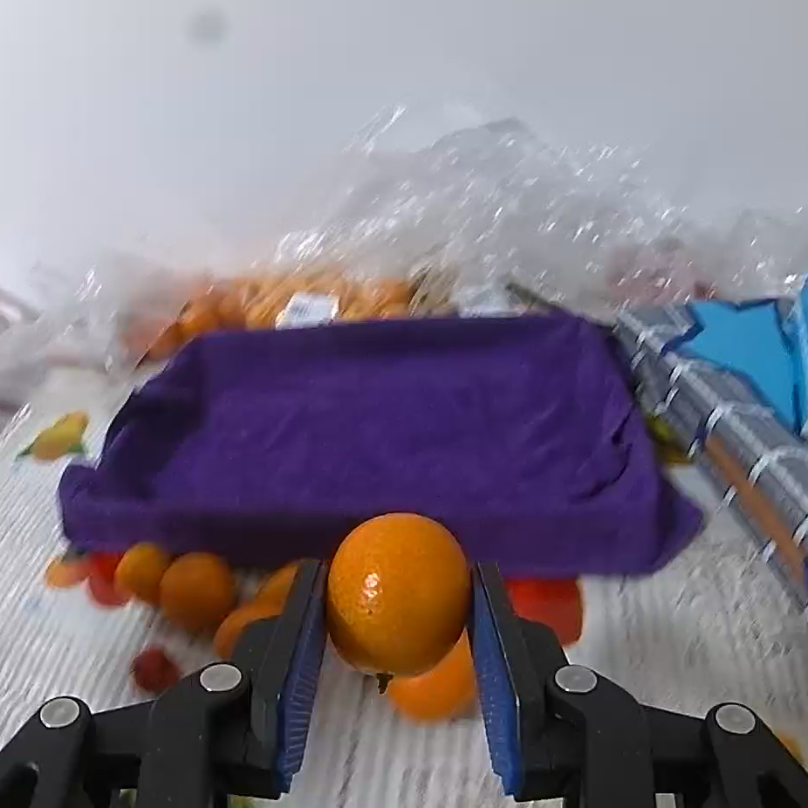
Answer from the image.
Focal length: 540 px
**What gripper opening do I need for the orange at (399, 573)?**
I'd say 2.9 centimeters.

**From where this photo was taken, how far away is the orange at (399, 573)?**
The camera is 10.5 centimeters from the orange at (399, 573).

